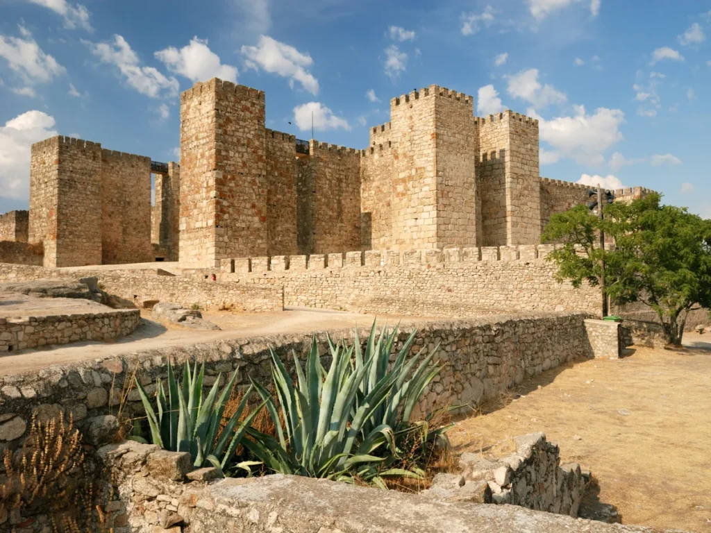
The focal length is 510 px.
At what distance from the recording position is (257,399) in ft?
13.8

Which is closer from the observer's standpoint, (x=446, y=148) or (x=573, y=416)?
(x=573, y=416)

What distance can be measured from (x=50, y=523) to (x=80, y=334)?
813 cm

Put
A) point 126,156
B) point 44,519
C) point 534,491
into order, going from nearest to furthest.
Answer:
1. point 44,519
2. point 534,491
3. point 126,156

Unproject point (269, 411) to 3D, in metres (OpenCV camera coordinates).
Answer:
(-0.63, 1.07, 3.76)

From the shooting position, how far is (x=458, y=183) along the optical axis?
60.2ft

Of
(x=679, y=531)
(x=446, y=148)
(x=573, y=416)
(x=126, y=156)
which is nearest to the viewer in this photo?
(x=679, y=531)

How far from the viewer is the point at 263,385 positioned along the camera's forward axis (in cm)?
427

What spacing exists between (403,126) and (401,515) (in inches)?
709

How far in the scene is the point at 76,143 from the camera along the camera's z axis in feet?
76.0

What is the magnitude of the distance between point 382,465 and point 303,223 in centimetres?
2023

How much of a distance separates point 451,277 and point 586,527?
44.9 ft

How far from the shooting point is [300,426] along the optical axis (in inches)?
132

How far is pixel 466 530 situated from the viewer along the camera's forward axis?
1994 millimetres

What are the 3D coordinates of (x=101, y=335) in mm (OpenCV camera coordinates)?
(-5132, 1393, 10367)

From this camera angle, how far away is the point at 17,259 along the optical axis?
2266 cm

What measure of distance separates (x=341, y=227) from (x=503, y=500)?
67.4 feet

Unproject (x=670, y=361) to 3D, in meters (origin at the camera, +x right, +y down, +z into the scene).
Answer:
(6.89, 2.07, 11.24)

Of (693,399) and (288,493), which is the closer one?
(288,493)

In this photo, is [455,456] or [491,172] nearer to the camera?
[455,456]

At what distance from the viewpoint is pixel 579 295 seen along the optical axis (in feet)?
44.8

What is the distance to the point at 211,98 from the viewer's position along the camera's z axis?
18.4 metres

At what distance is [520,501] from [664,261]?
10893 mm
